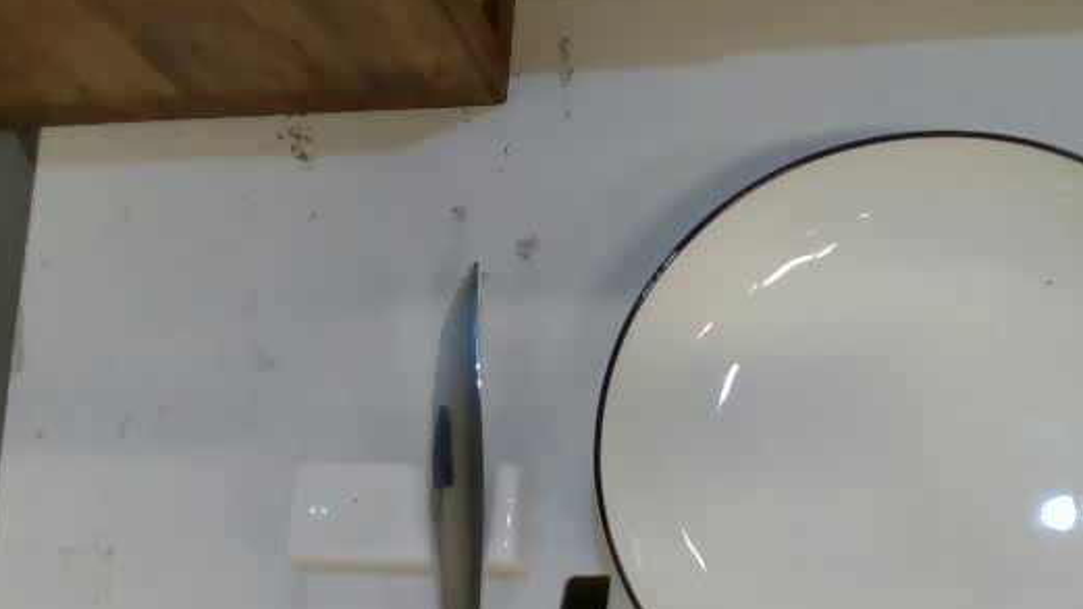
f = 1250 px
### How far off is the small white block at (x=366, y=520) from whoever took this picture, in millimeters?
The depth is 378 millimeters.

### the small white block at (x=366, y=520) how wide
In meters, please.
My estimate is 0.043 meters.

